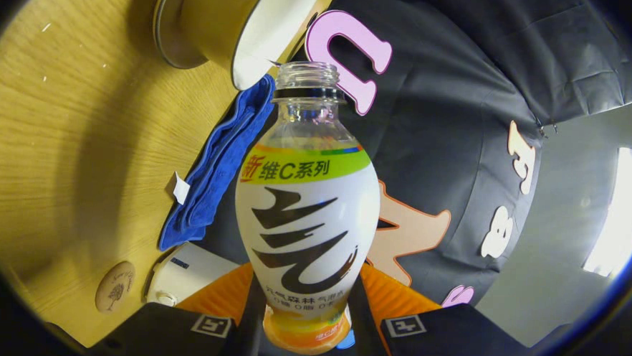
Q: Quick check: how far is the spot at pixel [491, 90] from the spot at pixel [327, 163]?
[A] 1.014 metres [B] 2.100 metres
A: A
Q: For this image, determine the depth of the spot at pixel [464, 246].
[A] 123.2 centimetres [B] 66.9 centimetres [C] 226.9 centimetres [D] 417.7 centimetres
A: B
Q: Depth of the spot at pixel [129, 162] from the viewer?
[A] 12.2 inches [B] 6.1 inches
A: B
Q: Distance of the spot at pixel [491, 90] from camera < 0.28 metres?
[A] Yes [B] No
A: B
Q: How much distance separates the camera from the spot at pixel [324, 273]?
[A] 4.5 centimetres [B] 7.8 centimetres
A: B
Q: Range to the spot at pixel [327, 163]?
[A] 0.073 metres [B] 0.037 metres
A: A
